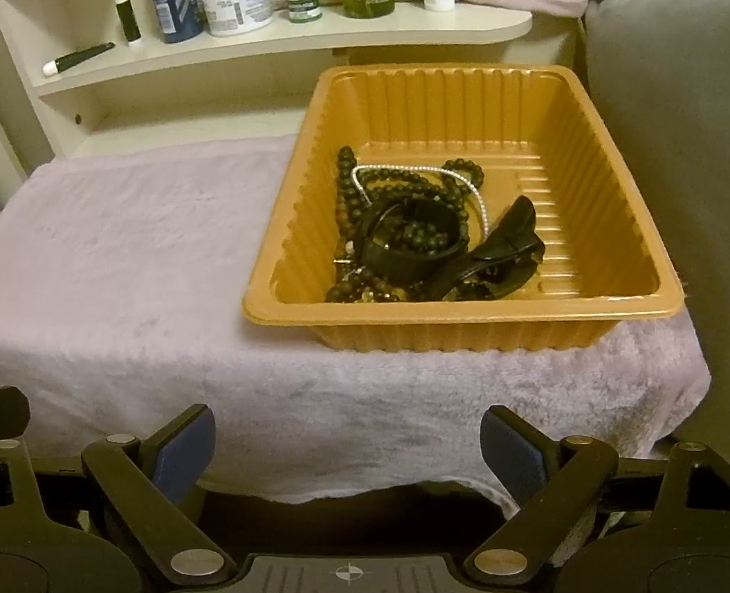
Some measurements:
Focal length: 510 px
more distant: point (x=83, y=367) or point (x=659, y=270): point (x=83, y=367)
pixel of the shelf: (x=281, y=36)
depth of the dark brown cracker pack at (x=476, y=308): no dark brown cracker pack visible
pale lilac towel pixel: (x=108, y=281)
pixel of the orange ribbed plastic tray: (x=648, y=295)
